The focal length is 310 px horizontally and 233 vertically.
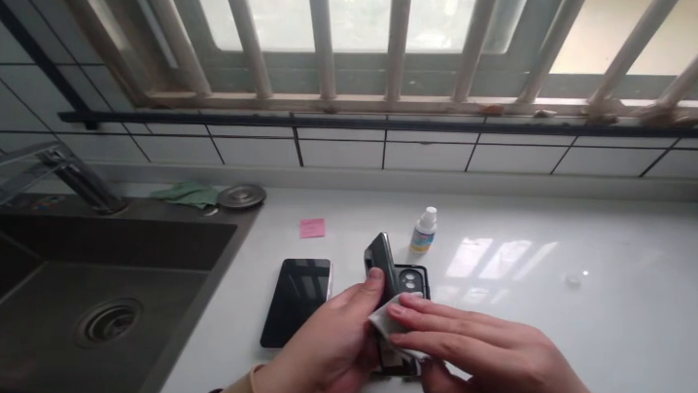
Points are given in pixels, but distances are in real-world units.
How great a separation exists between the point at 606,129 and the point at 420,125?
11.07 inches

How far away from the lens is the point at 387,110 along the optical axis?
1.574ft

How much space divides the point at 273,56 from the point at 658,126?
590 mm

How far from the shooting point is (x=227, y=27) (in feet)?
16.051

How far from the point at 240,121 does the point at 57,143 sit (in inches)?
10.18

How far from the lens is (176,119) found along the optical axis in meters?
0.521

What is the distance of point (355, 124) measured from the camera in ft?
1.642

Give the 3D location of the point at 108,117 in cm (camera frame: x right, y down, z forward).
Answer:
(-40.0, -17.8, 52.6)

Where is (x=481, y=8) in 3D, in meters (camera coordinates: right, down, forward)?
(0.160, -0.300, 0.360)

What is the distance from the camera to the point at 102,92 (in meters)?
0.489

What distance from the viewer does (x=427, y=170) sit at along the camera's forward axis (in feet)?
1.847

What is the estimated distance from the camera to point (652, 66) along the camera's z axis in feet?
3.737

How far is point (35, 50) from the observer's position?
0.443 m

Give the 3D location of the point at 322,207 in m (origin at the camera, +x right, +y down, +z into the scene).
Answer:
(-0.046, 0.027, 0.560)

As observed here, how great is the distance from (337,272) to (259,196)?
261 millimetres

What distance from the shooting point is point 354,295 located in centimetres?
30.0
